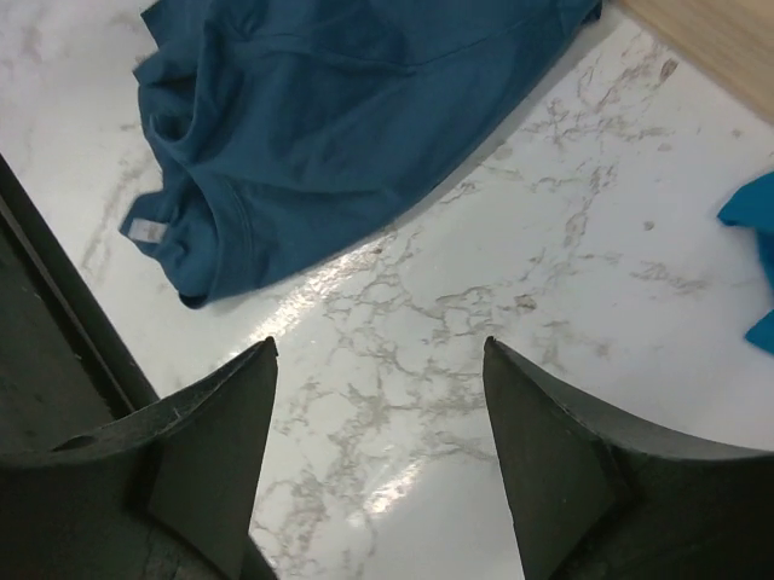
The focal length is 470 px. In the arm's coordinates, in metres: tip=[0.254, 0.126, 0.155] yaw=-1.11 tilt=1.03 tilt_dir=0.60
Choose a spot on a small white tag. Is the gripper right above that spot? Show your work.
Small white tag: pixel (143, 230)
Where the gripper would land: (436, 359)
Gap right in the picture ≈ -0.179 m
Gap up in the picture ≈ 0.082 m
Picture right, in the arm's axes = (cos(yaw), sin(yaw)) = (cos(-1.11), sin(-1.11)) = (0.445, -0.896)
Picture up, in the arm's axes = (-sin(yaw), cos(yaw)) = (0.896, 0.445)
Move = gap right × picture right + gap up × picture up = -0.179 × (0.445, -0.896) + 0.082 × (0.896, 0.445) = (-0.006, 0.197) m
Goal = tip + move = (0.254, 0.126) + (-0.006, 0.197) = (0.248, 0.323) m
Length of the move = √((-0.006)² + 0.197²) = 0.197 m
Lined up (within 0.02 m)? 0.197 ≥ 0.02, so no
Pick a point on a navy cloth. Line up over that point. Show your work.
Navy cloth: pixel (302, 120)
Where the gripper would land: (436, 359)
Gap right in the picture ≈ -0.066 m
Gap up in the picture ≈ 0.137 m
Picture right, in the arm's axes = (cos(yaw), sin(yaw)) = (cos(-1.11), sin(-1.11)) = (0.445, -0.896)
Picture up, in the arm's axes = (-sin(yaw), cos(yaw)) = (0.896, 0.445)
Move = gap right × picture right + gap up × picture up = -0.066 × (0.445, -0.896) + 0.137 × (0.896, 0.445) = (0.093, 0.120) m
Goal = tip + move = (0.254, 0.126) + (0.093, 0.120) = (0.347, 0.246) m
Length of the move = √(0.093² + 0.120²) = 0.152 m
Already lined up (within 0.02 m)? 0.152 ≥ 0.02, so no
